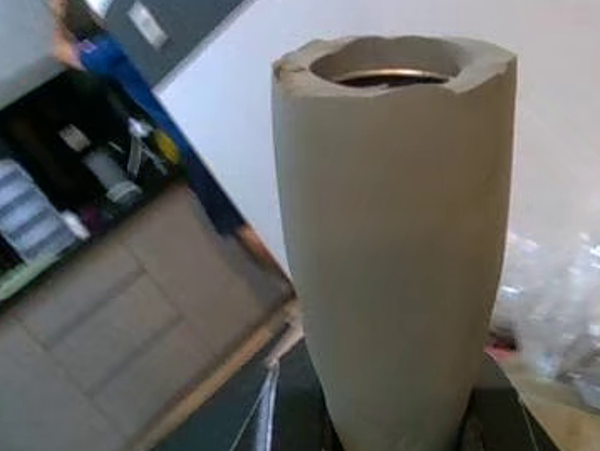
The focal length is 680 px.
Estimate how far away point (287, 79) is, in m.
0.065
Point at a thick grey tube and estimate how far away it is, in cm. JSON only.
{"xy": [394, 171], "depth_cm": 6.1}
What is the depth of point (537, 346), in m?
0.894
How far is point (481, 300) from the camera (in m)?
0.070
